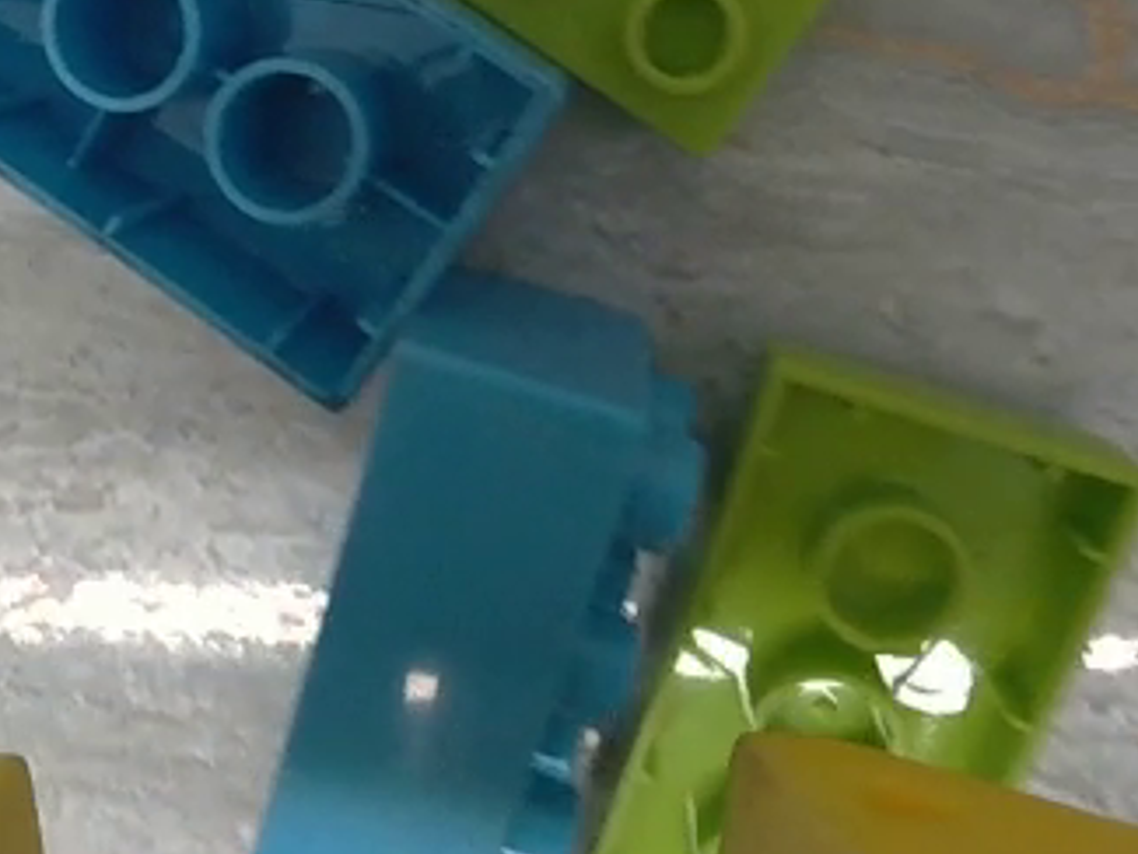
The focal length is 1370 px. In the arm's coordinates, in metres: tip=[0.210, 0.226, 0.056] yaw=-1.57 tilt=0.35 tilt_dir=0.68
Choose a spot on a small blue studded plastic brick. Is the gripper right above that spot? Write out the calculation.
Small blue studded plastic brick: pixel (449, 677)
Where the gripper would land: (415, 723)
Error right in the picture ≈ 0.003 m
Error up in the picture ≈ 0.004 m
Picture right, in the arm's axes = (cos(yaw), sin(yaw)) = (cos(-1.57), sin(-1.57)) = (0.001, -1.000)
Picture up, in the arm's axes = (-sin(yaw), cos(yaw)) = (1.000, 0.001)
Move = error right × picture right + error up × picture up = 0.003 × (0.001, -1.000) + 0.004 × (1.000, 0.001) = (0.004, -0.003) m
New position = tip + move = (0.210, 0.226) + (0.004, -0.003) = (0.214, 0.223) m
Length of the move = √(0.004² + (-0.003)²) = 0.005 m
Lined up (within 0.02 m)? 0.005 < 0.02, so yes
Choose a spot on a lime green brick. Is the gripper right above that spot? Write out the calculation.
Lime green brick: pixel (852, 642)
Where the gripper would land: (415, 723)
Error right in the picture ≈ 0.034 m
Error up in the picture ≈ 0.000 m
Picture right, in the arm's axes = (cos(yaw), sin(yaw)) = (cos(-1.57), sin(-1.57)) = (0.001, -1.000)
Picture up, in the arm's axes = (-sin(yaw), cos(yaw)) = (1.000, 0.001)
Move = error right × picture right + error up × picture up = 0.034 × (0.001, -1.000) + 0.000 × (1.000, 0.001) = (0.000, -0.034) m
New position = tip + move = (0.210, 0.226) + (0.000, -0.034) = (0.210, 0.192) m
Length of the move = √(0.000² + (-0.034)²) = 0.034 m
Lined up (within 0.02 m)? 0.034 ≥ 0.02, so no
